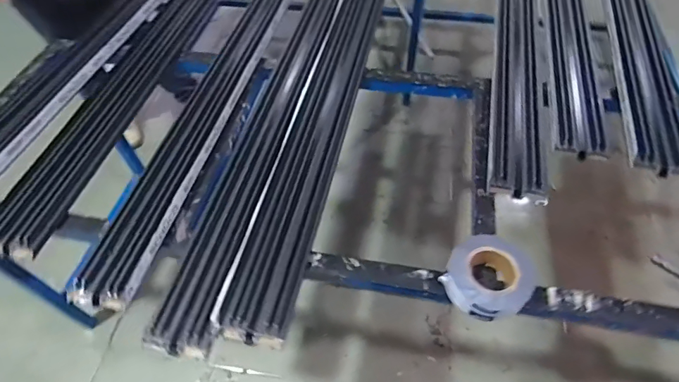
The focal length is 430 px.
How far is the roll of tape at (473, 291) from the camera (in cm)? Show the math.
Edge pixels: (449, 257), (531, 297)
Actual size: about 16.0 cm
Apparent size = sqrt((531 - 449)^2 + (297 - 257)^2) = 91 px
Distance = focal length * actual size / apparent size = 430 * 16.0 / 91 = 75.6 cm
